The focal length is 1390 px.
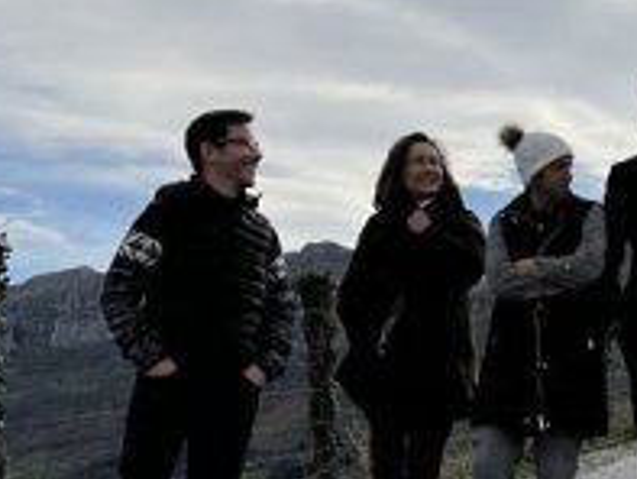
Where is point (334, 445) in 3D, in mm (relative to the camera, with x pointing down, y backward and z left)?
(1804, -12279, -156)

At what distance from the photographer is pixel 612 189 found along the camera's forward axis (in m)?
5.76

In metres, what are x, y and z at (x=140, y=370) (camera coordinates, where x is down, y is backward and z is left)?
(0.51, -5.54, 0.67)

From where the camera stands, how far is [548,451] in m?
5.73

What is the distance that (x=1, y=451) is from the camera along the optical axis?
7.00m

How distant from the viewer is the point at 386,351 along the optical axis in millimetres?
6341

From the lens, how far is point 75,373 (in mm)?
43073

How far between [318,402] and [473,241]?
649cm

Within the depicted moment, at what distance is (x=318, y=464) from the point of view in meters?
12.2

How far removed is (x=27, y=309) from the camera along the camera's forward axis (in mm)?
6910

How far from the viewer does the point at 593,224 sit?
18.5 ft

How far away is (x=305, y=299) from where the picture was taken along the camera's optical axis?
1300cm

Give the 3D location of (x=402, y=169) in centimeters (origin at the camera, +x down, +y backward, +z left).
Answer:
(-31, -626, -38)
